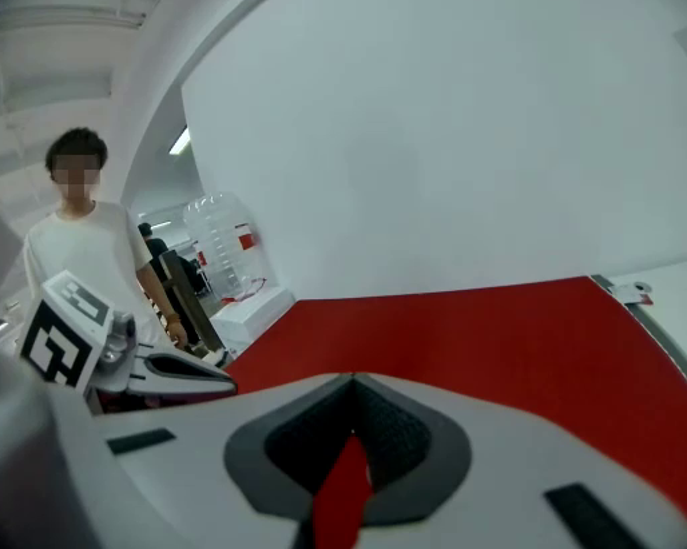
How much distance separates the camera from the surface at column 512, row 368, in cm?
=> Close to 31.0 cm.
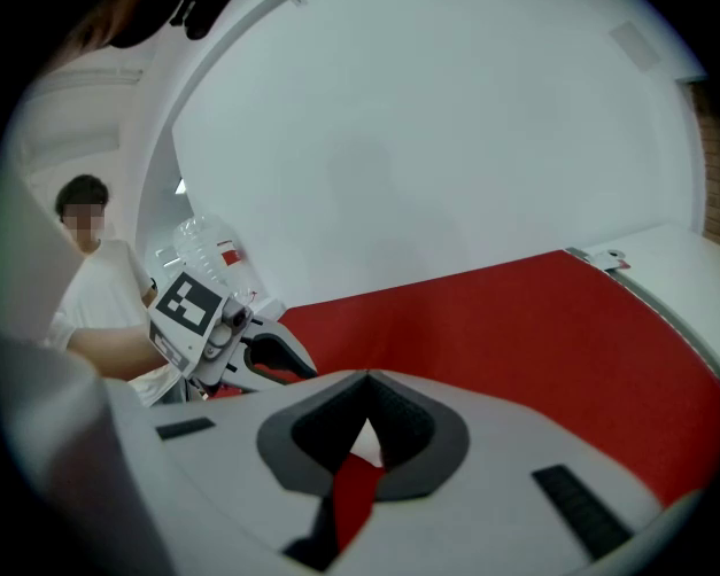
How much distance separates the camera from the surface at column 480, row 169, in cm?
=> Close to 36.5 cm.
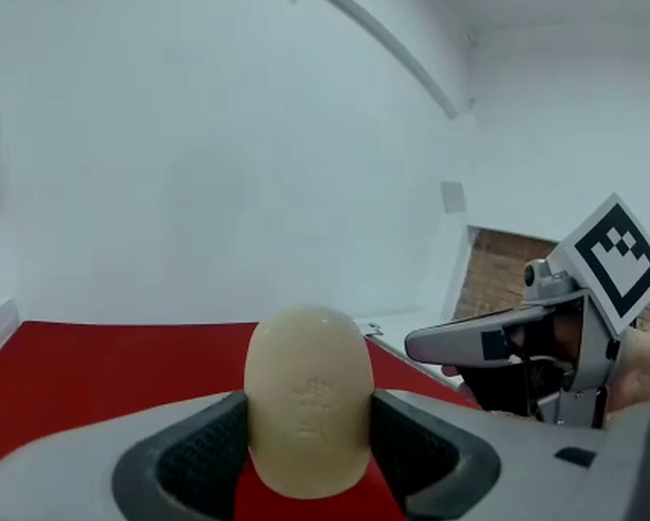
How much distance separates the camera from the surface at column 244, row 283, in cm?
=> Close to 73.5 cm.
